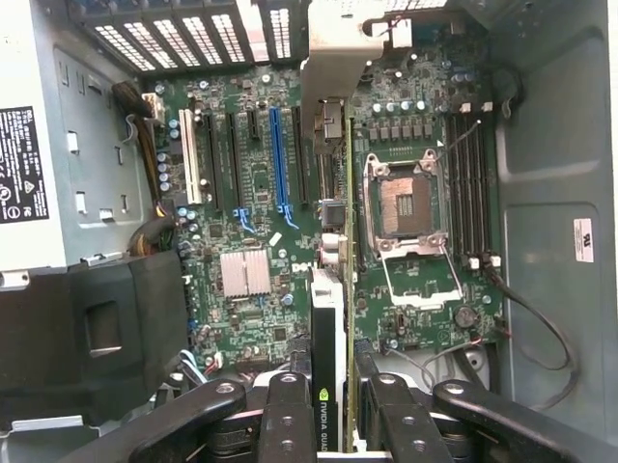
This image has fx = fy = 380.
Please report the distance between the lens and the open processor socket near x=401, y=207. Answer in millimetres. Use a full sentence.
The distance from the camera to the open processor socket near x=401, y=207 is 364 millimetres.
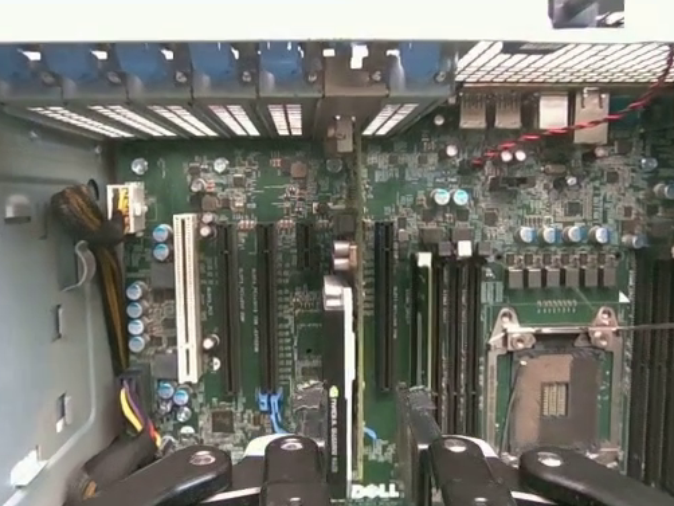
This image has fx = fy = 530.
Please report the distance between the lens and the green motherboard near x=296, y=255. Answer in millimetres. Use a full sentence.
The distance from the camera to the green motherboard near x=296, y=255 is 280 millimetres.
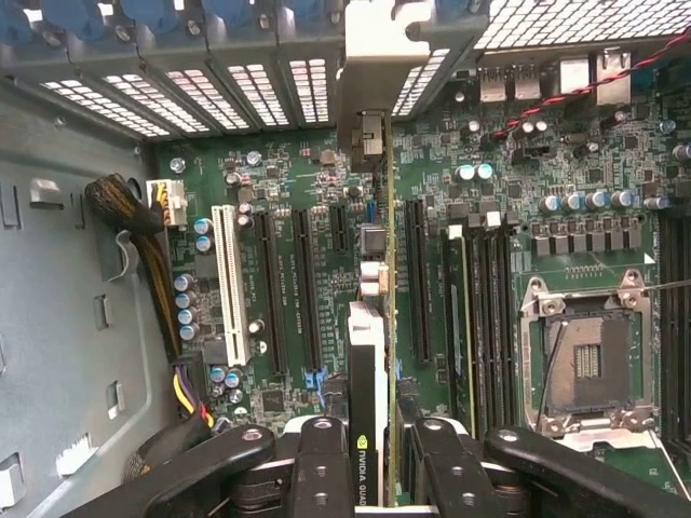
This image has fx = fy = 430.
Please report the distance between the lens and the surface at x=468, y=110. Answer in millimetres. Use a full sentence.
The distance from the camera to the surface at x=468, y=110 is 231 millimetres.
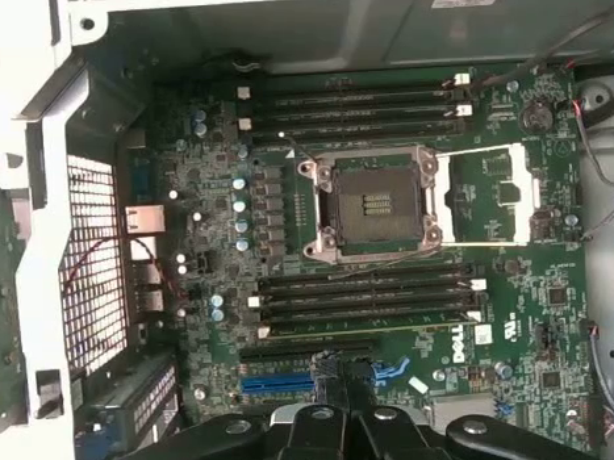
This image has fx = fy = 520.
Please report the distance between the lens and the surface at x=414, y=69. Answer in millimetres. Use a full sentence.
The distance from the camera to the surface at x=414, y=69 is 349 millimetres.
